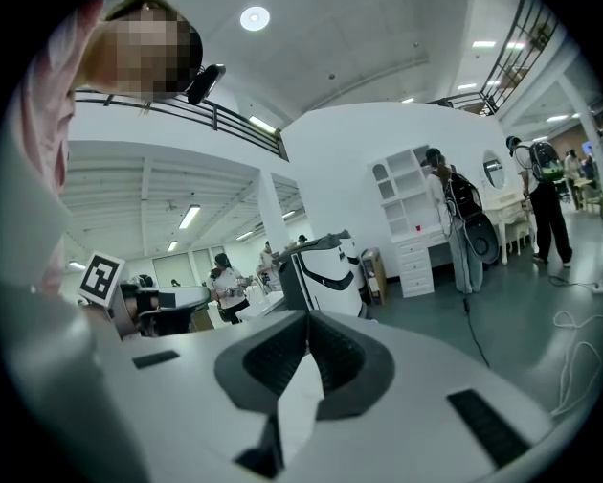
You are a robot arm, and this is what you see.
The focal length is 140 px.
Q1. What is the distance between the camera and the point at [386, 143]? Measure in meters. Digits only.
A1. 1.74

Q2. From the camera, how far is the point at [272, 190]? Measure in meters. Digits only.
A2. 2.08

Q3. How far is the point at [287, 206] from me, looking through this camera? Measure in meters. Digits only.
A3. 4.40

